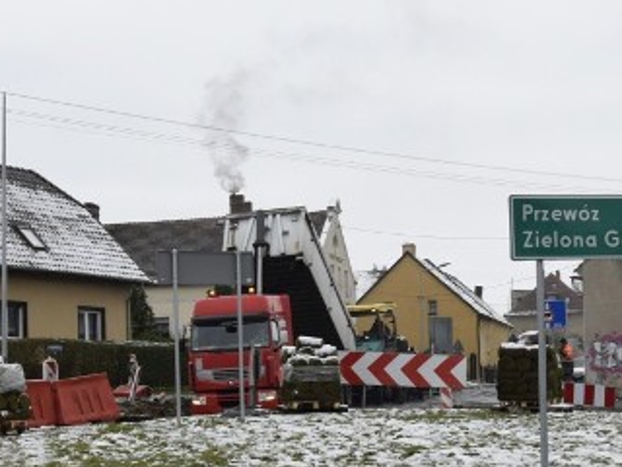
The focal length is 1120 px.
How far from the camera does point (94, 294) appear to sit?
40.9 metres

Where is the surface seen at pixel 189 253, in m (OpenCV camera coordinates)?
(-1.96, 0.35, 18.17)

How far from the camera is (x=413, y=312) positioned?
221 feet

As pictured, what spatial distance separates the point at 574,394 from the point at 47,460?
283 inches

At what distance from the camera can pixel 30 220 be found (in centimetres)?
4001

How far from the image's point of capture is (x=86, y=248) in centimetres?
4106

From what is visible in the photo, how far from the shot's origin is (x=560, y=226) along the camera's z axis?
10030 millimetres

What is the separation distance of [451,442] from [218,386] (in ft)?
31.0

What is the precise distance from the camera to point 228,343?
23677 mm

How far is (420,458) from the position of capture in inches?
506

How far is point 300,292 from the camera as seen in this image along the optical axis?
25.5 metres

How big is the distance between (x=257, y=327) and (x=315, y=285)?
93.8 inches

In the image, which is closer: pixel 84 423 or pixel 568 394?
pixel 568 394

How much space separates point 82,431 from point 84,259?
2307 centimetres

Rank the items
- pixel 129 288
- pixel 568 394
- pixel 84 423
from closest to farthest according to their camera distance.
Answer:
pixel 568 394 → pixel 84 423 → pixel 129 288

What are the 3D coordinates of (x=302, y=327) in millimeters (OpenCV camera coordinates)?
(-198, 2203, 25829)

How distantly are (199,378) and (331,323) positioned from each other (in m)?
3.70

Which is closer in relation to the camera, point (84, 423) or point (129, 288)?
point (84, 423)

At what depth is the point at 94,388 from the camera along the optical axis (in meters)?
21.2

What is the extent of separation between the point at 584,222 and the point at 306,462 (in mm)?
4435

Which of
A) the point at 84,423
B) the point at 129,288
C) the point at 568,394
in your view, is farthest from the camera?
the point at 129,288

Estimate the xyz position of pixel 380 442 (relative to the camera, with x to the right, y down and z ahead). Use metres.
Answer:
(0.91, 2.77, 14.60)
